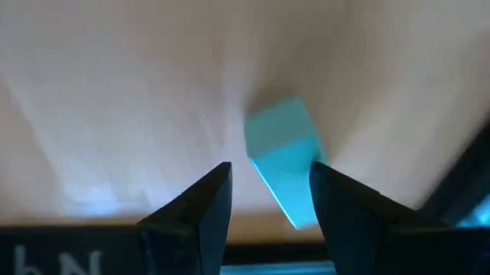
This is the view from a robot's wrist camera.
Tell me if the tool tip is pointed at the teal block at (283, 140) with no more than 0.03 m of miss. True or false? True
